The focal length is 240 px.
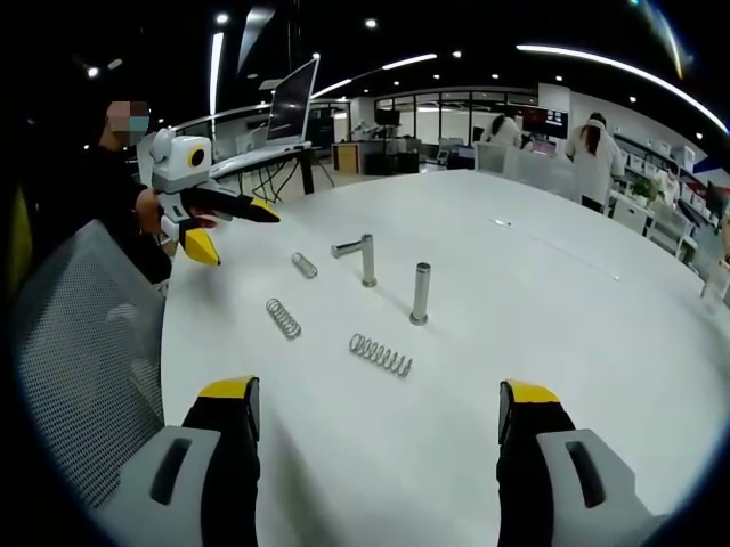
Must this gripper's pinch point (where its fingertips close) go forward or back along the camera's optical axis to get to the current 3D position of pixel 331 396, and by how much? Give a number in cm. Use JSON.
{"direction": "forward", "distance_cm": 3.2}

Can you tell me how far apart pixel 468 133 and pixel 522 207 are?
5.619 meters

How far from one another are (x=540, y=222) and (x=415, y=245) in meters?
0.339

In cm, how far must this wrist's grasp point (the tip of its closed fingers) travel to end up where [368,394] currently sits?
4.0

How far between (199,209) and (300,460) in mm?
321

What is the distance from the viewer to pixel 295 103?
48.9 centimetres

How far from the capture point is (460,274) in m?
0.282

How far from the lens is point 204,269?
32.0cm

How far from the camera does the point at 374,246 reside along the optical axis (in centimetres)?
35.0

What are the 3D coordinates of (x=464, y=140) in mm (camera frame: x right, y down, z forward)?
(2172, -3317, 4827)

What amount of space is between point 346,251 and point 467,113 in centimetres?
616.4

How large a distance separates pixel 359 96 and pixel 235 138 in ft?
11.165

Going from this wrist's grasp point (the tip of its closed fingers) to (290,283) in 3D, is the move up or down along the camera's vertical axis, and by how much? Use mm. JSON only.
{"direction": "up", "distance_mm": 57}

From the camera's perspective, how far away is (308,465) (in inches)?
4.42

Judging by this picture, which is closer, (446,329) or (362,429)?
(362,429)

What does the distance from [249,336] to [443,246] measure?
0.281 meters

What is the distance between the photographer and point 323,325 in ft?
0.719

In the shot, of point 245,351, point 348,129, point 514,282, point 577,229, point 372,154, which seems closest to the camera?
point 245,351

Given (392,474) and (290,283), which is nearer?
(392,474)

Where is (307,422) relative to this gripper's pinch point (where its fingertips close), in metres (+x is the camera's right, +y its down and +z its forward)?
(-0.049, 0.035, 0.014)

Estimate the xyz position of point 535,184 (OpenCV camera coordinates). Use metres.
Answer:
(0.816, -0.481, 0.957)

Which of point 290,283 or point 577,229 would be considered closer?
point 290,283

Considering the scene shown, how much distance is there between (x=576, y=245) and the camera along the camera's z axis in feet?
1.164

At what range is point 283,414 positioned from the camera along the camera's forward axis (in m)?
0.143

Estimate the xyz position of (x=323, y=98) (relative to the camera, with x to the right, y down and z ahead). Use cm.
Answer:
(-134.3, -478.2, 500.0)

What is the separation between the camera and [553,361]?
0.162 metres

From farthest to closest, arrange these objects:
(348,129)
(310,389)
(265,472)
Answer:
(348,129) → (310,389) → (265,472)
